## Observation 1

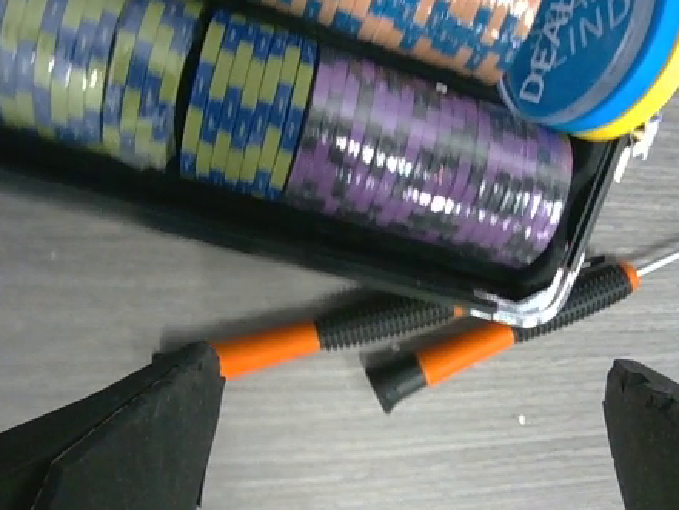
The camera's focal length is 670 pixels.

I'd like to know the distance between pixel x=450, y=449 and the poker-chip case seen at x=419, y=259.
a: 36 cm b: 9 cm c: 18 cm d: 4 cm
b
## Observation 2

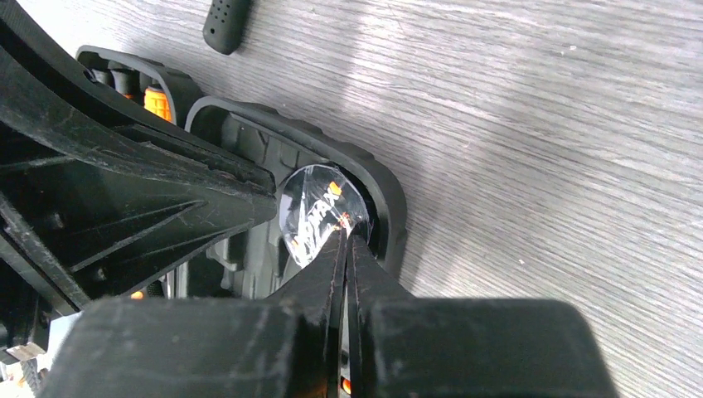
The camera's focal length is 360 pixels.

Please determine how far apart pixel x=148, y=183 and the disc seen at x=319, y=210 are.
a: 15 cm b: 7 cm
b
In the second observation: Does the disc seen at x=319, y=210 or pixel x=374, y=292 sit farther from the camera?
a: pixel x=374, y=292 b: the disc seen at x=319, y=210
b
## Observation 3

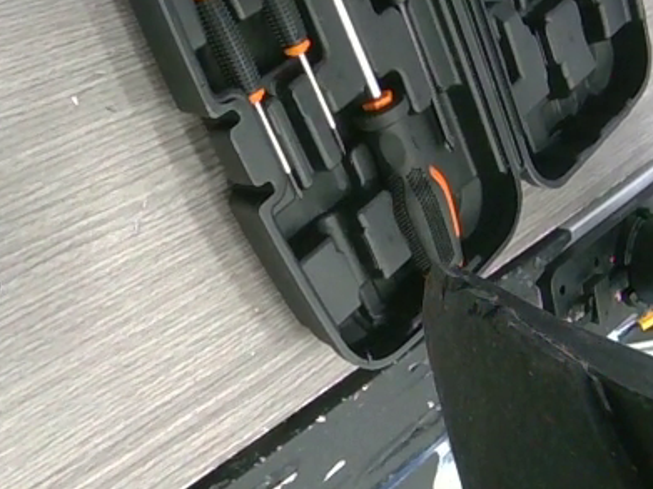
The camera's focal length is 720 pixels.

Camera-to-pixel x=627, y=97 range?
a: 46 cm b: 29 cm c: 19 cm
a
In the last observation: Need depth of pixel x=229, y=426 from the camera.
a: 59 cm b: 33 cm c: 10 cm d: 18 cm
b
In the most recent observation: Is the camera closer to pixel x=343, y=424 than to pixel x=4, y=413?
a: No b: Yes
a
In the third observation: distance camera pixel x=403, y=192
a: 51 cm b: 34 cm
b
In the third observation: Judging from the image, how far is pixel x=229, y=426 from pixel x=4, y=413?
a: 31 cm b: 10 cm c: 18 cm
b
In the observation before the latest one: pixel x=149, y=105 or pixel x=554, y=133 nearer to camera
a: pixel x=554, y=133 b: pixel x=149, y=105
a
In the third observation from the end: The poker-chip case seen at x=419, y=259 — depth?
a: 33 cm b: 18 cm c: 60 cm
b
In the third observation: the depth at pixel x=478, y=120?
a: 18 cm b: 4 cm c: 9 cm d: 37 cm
d
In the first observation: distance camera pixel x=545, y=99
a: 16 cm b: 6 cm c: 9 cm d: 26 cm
a
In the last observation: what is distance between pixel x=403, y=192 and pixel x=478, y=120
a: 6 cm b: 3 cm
a
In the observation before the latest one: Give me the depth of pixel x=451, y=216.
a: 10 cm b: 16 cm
b
